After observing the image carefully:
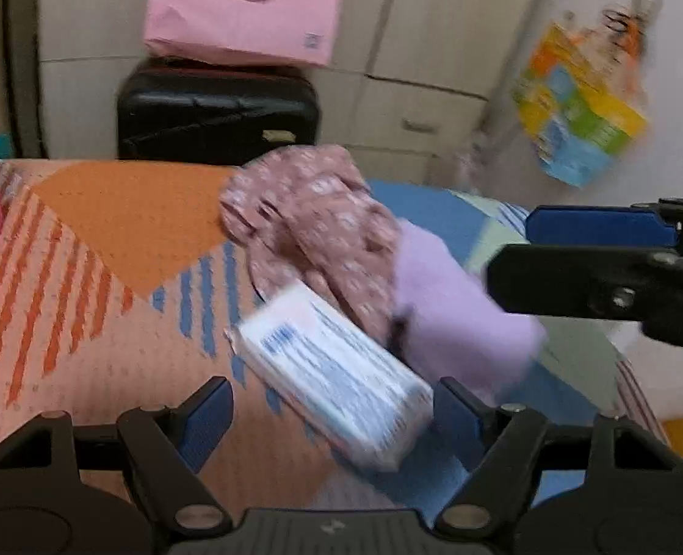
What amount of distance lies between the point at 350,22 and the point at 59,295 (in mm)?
846

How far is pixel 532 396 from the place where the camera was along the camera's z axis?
22.0cm

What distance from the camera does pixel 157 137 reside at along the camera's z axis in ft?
2.215

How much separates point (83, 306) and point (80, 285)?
14 mm

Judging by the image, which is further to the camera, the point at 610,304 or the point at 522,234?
the point at 522,234

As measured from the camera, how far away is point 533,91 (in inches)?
30.66

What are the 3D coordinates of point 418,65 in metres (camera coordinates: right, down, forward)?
(0.176, -0.479, 0.943)

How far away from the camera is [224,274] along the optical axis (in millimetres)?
227

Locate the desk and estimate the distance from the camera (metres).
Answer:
[129, 220], 0.235 metres

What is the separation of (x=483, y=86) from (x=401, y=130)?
9.43 inches

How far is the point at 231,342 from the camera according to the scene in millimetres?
196

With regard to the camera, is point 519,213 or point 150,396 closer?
point 150,396

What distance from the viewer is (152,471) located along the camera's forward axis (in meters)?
0.072

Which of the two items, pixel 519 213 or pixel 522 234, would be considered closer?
pixel 522 234

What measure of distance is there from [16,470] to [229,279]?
16.8 cm

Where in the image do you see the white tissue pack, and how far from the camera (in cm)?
(334, 384), 17.4 cm

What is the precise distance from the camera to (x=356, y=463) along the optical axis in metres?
0.169

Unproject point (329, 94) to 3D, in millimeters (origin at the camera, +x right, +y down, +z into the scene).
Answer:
(-25, -401, 945)

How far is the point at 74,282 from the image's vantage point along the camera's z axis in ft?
0.639
